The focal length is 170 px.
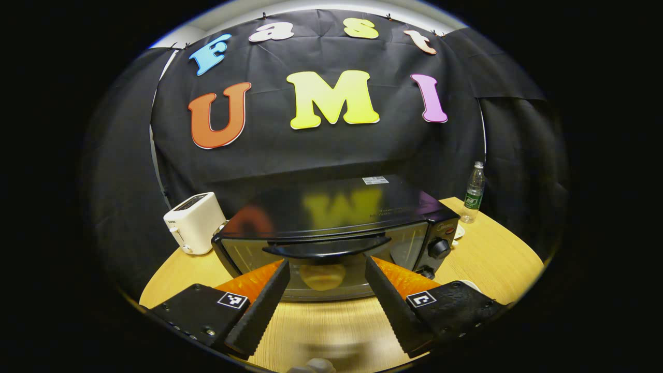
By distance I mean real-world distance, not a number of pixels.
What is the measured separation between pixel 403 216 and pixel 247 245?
0.591 ft

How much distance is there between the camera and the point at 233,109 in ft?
1.470

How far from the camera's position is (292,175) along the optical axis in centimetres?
53.7

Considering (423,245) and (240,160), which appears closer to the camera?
(423,245)

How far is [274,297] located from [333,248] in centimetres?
7.5

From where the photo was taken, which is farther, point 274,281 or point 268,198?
point 268,198

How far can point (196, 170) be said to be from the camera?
48.7cm

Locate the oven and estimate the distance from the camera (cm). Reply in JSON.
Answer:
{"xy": [331, 217], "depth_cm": 19.0}

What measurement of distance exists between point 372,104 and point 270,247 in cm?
57.9

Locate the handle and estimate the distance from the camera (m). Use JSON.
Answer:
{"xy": [326, 248], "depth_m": 0.148}

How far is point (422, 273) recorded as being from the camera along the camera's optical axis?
0.194 m

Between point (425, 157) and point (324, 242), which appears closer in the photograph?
point (324, 242)

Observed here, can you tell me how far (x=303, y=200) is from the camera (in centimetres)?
25.5

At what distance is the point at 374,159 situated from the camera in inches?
21.70

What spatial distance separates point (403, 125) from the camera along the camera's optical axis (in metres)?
0.527

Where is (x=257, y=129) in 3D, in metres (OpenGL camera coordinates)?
(-0.242, 0.233, -0.484)

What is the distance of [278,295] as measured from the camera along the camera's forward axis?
0.098 meters

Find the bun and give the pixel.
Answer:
[323, 276]

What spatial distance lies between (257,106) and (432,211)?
0.589 m

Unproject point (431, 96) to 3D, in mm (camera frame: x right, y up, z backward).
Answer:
(432, 452, -494)
